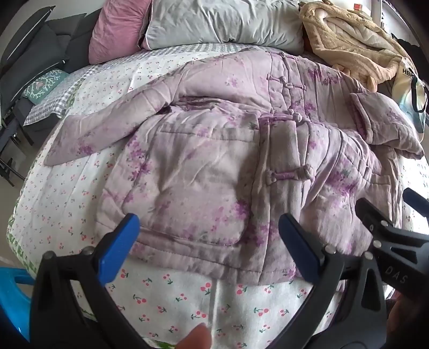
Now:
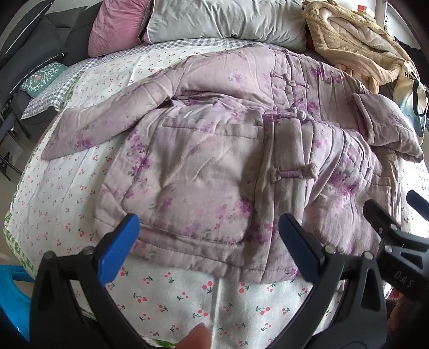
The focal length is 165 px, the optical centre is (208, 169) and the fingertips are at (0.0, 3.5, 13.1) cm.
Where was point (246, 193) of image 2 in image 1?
[242, 196]
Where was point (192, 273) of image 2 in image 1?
[190, 275]
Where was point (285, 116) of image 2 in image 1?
[282, 118]
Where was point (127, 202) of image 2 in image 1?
[127, 206]
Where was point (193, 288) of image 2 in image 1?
[192, 290]
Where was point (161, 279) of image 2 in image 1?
[160, 281]
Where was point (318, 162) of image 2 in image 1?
[314, 163]
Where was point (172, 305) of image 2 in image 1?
[170, 307]
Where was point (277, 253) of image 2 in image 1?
[274, 254]
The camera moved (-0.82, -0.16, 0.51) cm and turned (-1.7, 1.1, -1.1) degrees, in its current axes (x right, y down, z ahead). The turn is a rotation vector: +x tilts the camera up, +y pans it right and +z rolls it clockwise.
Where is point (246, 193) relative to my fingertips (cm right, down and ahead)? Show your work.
Same point in image 1: (242, 196)
Lens distortion: small
With the camera's turn undone = (242, 196) rotated by (1.7, -1.1, 1.1) degrees = (238, 192)
Parallax in x = 238 − 246 = -8 px, too small to triangulate
Depth ≈ 20.5 cm
Right of the camera = (x − centre x) × depth ÷ focal length = (246 − 208) × 20.5 ÷ 165 = 4.7 cm
Down from the camera = (y − centre y) × depth ÷ focal length = (193 − 169) × 20.5 ÷ 165 = 3.0 cm
Offset = (right, down, depth) − fingertips = (4.7, 3.0, 20.5) − (0.0, 3.5, 13.1) = (4.7, -0.5, 7.4) cm
Between the fingers? no
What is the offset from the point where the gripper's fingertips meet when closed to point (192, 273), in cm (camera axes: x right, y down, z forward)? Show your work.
Same point in image 1: (190, 275)
Lens distortion: too large to triangulate
Depth ≈ 17.3 cm
Right of the camera ≈ -1.9 cm
Down from the camera ≈ 12.8 cm
Offset = (right, down, depth) − fingertips = (-1.9, 12.8, 17.3) − (0.0, 3.5, 13.1) = (-1.9, 9.3, 4.2) cm
Between the fingers? no
